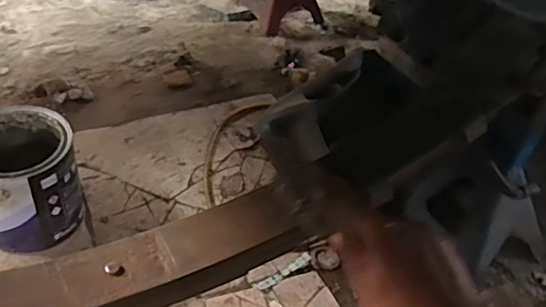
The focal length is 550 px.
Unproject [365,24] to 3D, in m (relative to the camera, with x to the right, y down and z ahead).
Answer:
(0.209, -0.296, 1.296)

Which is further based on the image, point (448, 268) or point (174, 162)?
point (174, 162)

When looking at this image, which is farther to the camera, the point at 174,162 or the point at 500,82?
the point at 174,162

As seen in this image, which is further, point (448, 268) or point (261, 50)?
point (261, 50)

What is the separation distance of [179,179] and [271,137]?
0.163 meters

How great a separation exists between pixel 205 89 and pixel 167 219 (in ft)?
1.023

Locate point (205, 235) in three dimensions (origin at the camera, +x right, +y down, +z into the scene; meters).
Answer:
(-0.064, 0.077, 0.508)

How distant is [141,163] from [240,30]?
42.9cm

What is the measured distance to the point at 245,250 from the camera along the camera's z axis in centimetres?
49.7

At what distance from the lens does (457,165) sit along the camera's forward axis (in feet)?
2.696

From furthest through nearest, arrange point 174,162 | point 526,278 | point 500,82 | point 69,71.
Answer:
point 69,71, point 174,162, point 526,278, point 500,82

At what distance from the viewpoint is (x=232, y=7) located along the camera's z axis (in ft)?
4.083

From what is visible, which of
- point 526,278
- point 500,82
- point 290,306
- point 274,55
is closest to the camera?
point 500,82

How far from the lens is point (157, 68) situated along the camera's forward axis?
1054 mm

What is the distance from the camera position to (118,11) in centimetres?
123.3

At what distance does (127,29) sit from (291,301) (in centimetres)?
71.4

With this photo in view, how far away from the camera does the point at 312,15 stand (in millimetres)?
1224

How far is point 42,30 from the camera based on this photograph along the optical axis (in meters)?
1.121

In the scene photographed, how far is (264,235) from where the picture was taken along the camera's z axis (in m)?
0.504

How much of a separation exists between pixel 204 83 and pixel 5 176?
474 millimetres

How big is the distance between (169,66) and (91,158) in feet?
0.879

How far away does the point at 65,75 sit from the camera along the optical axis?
1010mm

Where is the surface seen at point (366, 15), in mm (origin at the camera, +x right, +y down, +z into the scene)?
(214, -321, 1317)
